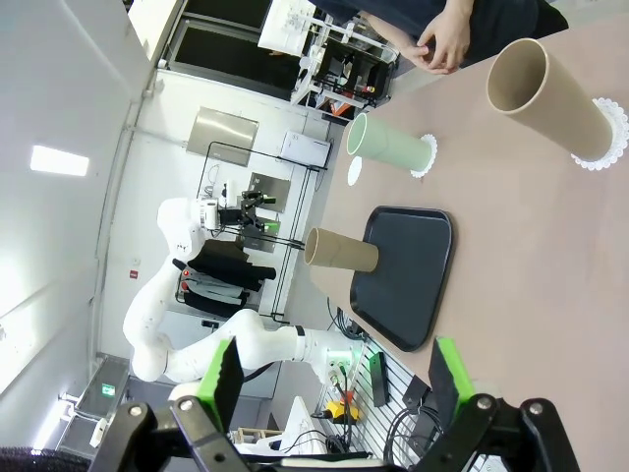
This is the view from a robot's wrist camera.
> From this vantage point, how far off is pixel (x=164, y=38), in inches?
151.9 inches
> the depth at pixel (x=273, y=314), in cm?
479.0 centimeters
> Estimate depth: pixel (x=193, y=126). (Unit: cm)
422.9 centimeters
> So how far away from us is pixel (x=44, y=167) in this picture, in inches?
88.4 inches
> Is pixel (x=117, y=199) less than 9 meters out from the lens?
yep
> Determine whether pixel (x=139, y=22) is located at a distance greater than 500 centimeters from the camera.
nope
